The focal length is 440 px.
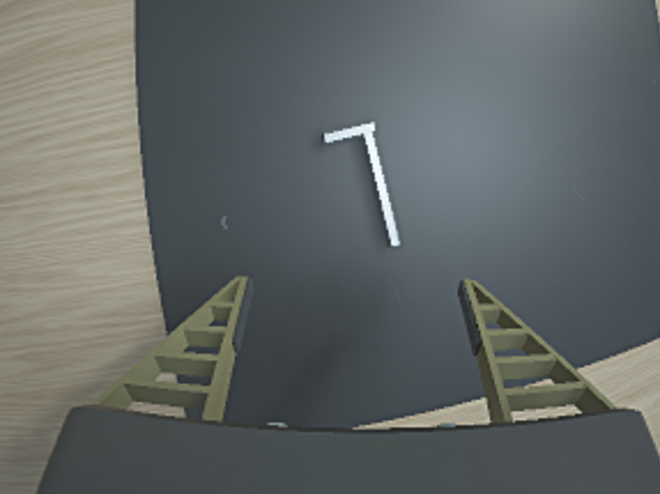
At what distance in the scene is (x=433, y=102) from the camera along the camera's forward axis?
6.81 inches

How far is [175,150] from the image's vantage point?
15.9 cm

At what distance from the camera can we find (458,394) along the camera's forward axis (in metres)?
0.198

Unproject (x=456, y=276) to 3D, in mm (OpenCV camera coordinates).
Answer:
(55, 13, 187)

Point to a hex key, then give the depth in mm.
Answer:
(373, 171), 168 mm

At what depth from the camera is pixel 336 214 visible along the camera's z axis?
0.570 ft

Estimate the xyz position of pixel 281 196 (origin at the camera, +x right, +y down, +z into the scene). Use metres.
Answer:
(-0.019, -0.019, 0.169)

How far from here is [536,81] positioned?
18.0 centimetres

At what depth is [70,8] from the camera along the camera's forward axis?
141 mm

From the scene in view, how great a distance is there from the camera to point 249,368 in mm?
178

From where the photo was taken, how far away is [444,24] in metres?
0.168

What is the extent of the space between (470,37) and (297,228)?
0.111 m
